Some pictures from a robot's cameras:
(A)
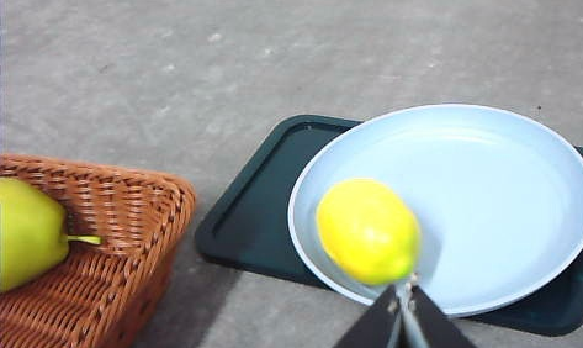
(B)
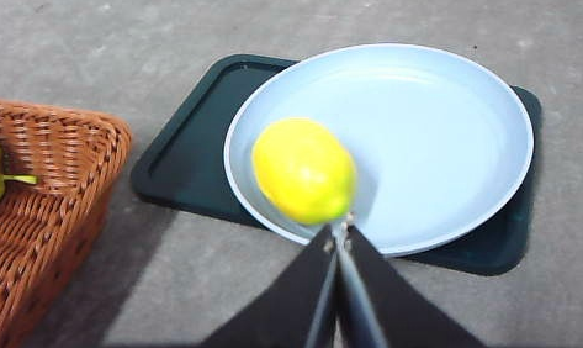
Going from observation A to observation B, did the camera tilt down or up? down
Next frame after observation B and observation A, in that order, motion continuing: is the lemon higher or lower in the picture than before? lower
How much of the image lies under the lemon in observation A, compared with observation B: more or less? less
